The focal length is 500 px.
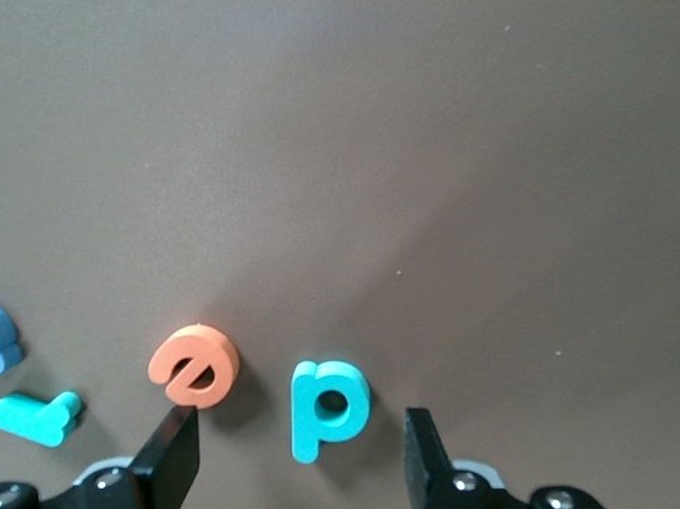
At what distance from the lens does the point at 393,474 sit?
0.169 m

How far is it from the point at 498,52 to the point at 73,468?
193 mm

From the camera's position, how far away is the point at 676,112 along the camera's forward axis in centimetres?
14.2

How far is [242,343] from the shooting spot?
161mm

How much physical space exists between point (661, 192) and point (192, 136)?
0.460 ft

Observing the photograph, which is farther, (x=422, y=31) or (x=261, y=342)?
(x=261, y=342)

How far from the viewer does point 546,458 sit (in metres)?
0.166

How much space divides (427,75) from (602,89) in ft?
0.165

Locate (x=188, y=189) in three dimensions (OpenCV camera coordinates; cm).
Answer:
(-4.6, -2.0, 15.1)

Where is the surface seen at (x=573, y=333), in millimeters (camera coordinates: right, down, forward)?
(74, 25, 156)

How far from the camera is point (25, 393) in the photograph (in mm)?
167

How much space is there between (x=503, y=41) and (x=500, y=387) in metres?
0.106

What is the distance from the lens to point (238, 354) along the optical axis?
161 mm

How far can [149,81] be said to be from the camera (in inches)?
5.69

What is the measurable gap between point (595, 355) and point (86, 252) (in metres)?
0.164

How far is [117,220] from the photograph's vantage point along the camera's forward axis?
0.503 ft

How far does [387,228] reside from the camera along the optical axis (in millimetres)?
151

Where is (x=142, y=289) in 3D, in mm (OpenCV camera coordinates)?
(-63, 11, 158)

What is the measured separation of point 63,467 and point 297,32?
16.4cm
